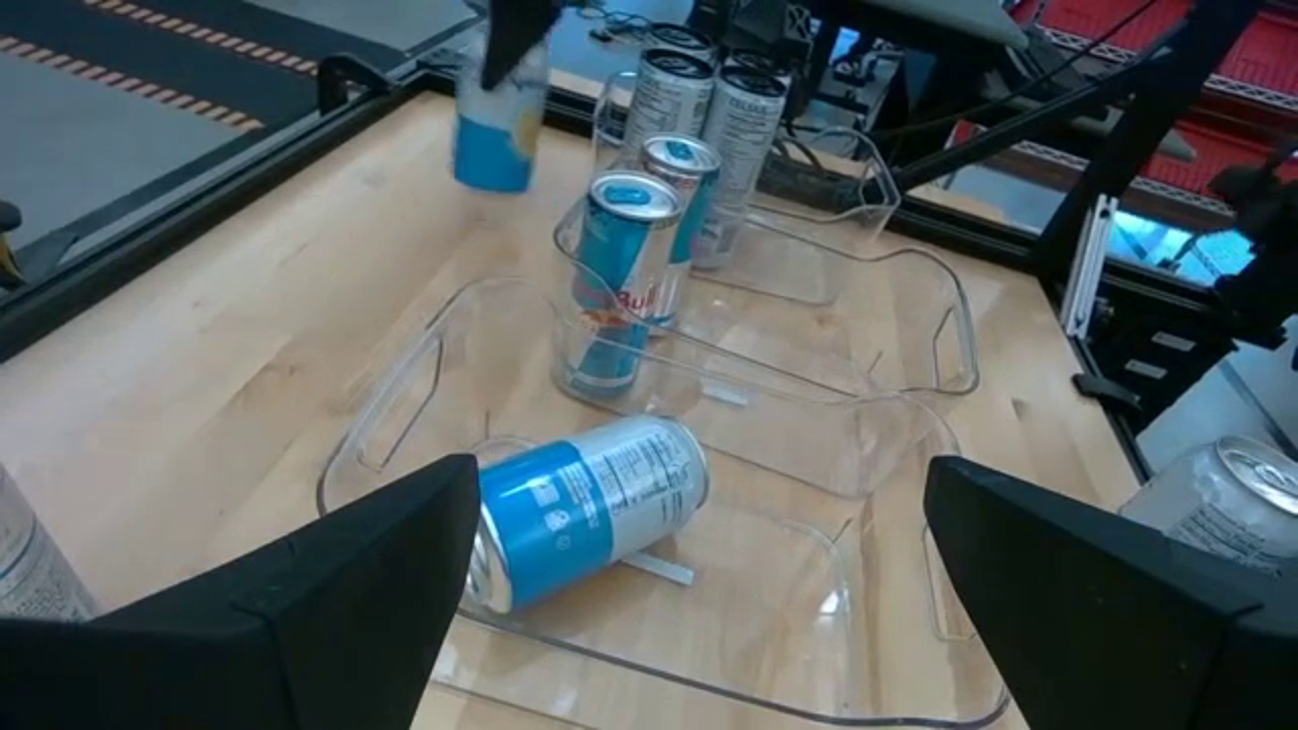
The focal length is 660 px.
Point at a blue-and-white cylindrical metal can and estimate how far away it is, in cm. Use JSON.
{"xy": [593, 495], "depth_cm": 29.5}
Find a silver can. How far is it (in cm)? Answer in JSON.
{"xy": [1219, 499], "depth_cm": 34.1}
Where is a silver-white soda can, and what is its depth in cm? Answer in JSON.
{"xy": [43, 591], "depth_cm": 23.2}
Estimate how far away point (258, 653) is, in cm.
5.6
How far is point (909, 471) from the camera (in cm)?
45.5
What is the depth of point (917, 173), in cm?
74.0
